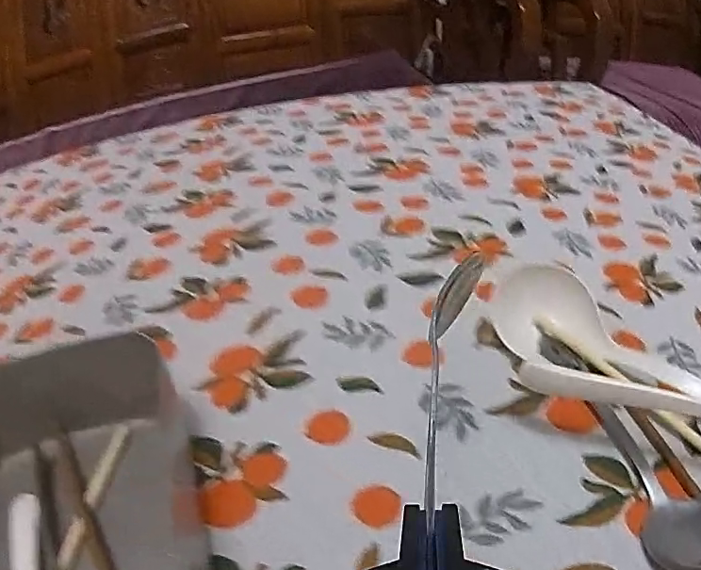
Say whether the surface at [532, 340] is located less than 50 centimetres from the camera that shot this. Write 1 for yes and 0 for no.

1

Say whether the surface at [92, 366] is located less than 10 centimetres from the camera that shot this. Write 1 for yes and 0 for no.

0

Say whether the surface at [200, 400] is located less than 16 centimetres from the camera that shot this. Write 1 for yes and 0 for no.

0

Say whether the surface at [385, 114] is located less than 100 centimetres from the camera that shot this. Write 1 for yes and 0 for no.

1

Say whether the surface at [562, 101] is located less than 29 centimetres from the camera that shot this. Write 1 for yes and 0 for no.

0

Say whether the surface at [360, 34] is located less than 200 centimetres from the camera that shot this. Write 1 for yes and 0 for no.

1

